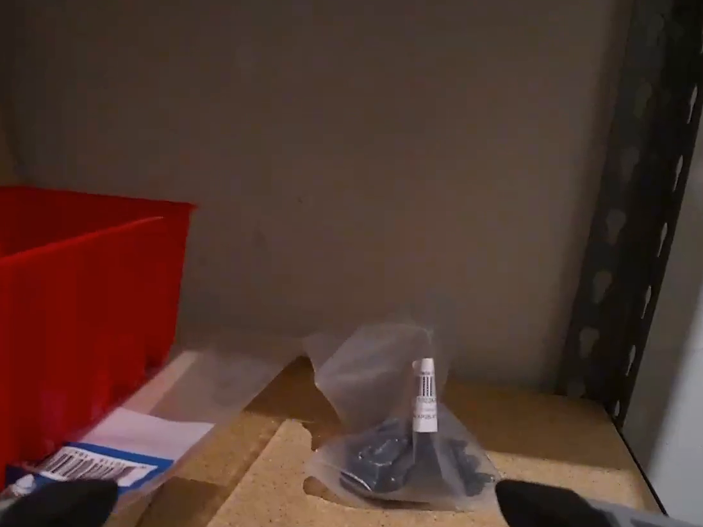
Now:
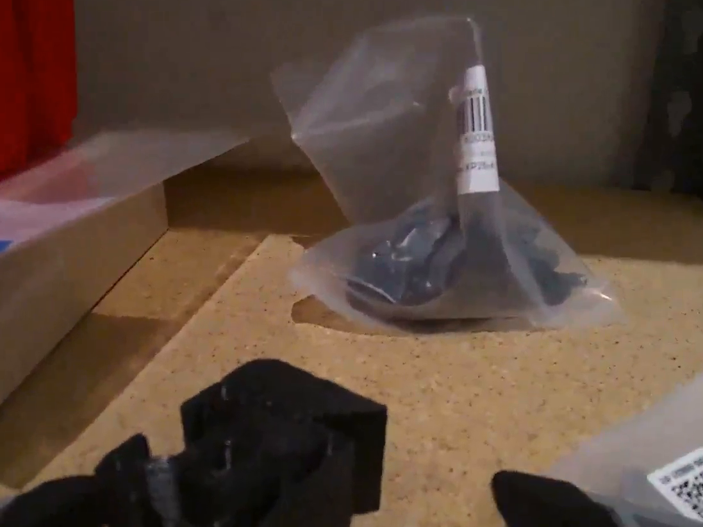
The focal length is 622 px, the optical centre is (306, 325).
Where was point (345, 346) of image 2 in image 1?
[337, 514]
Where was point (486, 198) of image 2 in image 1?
[429, 435]
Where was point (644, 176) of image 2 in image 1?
[562, 384]
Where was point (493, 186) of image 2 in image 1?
[434, 429]
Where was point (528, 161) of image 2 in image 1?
[478, 366]
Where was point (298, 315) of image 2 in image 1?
[307, 488]
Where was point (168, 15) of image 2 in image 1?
[220, 234]
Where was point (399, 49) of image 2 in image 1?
[383, 339]
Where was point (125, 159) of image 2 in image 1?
[207, 381]
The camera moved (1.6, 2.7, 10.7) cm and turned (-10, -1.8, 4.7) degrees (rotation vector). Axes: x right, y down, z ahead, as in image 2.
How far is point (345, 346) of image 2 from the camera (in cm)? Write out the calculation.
Same point in image 1: (337, 514)
Lens distortion: small
Corrected for the turn = (337, 514) rotated by (10, 1.8, -4.7) degrees = (366, 397)
Disparity in y = 397 - 346 = 51 px
Pixels from centre = 397 - 325 = 72 px
Depth = (focal length * move down - pixels from centre * move ahead) / disparity = (622 * 2.7 - 72 * 10.7) / 51 = (1679.4 - 770.4) / 51 = 909 / 51 = 17.8 cm
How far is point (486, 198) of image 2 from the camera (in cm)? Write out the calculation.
Same point in image 1: (429, 435)
Lens distortion: small
Corrected for the turn = (429, 435) rotated by (10, 1.8, -4.7) degrees = (452, 315)
Disparity in y = 315 - 198 = 117 px
Pixels from centre = 315 - 325 = -10 px
Depth = (focal length * move down - pixels from centre * move ahead) / disparity = (622 * 2.7 - (-10) * 10.7) / 117 = (1679.4 - (-107)) / 117 = 1786.4 / 117 = 15.3 cm
